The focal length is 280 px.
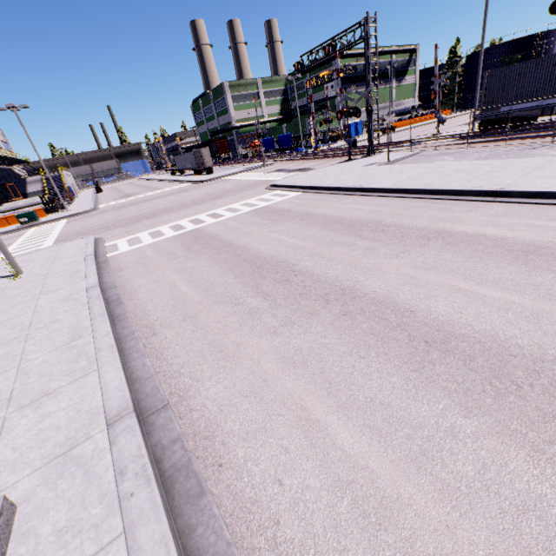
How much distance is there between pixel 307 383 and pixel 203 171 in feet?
151

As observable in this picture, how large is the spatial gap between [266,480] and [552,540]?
2.34 metres

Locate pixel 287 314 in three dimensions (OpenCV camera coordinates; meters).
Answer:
(0.20, 0.72, 5.46)

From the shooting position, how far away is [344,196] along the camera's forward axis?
13.3 meters

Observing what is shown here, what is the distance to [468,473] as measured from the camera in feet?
8.56

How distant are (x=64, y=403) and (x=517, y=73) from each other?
28110 millimetres

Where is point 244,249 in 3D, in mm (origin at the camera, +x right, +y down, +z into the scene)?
(-1119, -944, 9297)

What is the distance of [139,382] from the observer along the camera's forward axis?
14.6ft

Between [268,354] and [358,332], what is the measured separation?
1.53 meters

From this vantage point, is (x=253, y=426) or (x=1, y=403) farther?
(x=1, y=403)

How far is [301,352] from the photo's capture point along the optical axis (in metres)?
4.46

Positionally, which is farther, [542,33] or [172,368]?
[542,33]

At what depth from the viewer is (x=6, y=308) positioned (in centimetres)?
789

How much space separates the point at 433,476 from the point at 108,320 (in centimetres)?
631

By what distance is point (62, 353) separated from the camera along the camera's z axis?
5.28 meters

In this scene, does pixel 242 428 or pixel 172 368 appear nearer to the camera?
pixel 242 428

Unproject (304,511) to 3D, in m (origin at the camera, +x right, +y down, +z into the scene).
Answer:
(0.25, 2.17, 2.59)

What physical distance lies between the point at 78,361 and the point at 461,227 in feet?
30.9

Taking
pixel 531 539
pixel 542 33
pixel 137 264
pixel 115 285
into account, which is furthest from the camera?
pixel 542 33

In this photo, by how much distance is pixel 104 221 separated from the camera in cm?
2092

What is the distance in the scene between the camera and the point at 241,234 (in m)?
11.0

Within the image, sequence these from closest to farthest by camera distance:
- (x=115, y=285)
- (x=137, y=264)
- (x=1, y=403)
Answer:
(x=1, y=403) < (x=115, y=285) < (x=137, y=264)

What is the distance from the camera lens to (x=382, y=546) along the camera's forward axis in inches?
89.6
